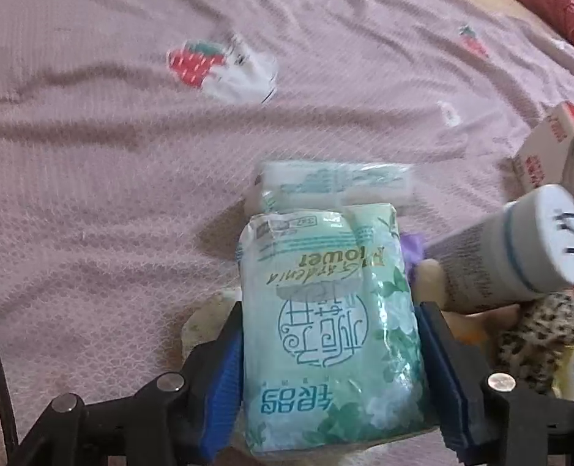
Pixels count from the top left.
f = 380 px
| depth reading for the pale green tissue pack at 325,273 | 4.1 in |
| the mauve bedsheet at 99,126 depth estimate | 7.8 in |
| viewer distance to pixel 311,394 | 3.5 in |
